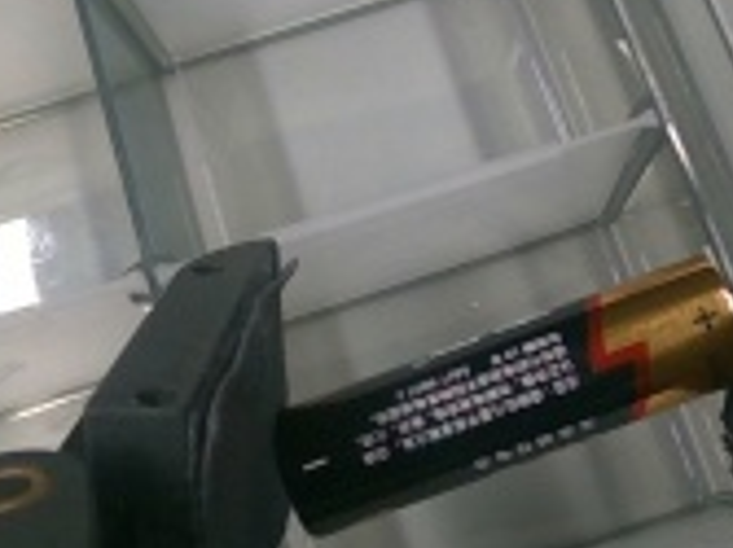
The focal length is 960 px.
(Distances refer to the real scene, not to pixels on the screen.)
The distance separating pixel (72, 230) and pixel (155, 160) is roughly 0.032 m.
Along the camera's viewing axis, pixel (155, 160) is 0.135 m out.
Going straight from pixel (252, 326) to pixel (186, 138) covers 0.085 m.
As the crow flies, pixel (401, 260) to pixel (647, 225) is 0.041 m.
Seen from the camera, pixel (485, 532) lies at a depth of 0.144 m.
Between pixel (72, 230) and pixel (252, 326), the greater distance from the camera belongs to pixel (72, 230).
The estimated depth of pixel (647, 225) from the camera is 0.148 m.
